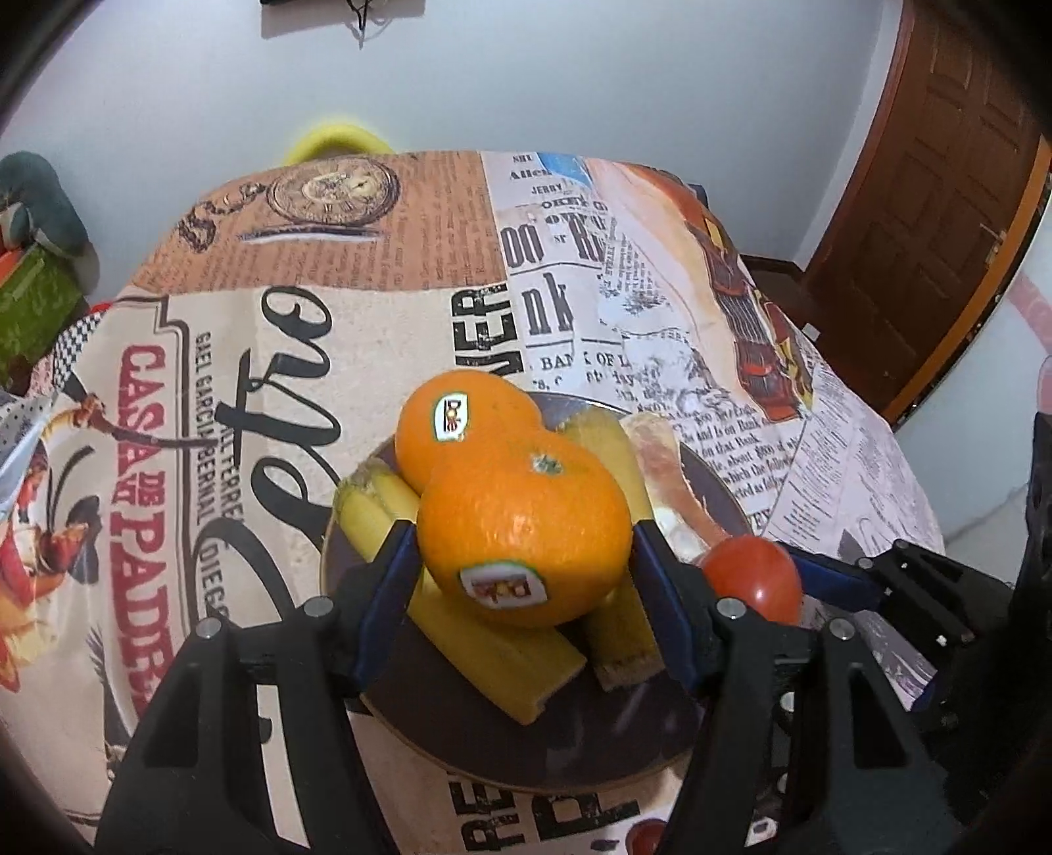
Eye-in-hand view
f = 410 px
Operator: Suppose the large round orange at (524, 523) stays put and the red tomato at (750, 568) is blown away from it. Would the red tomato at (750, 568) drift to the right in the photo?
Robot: yes
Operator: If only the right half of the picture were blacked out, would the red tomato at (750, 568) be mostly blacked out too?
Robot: yes
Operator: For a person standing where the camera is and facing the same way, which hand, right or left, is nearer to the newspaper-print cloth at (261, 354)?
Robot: left
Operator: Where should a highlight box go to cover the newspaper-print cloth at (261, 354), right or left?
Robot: left
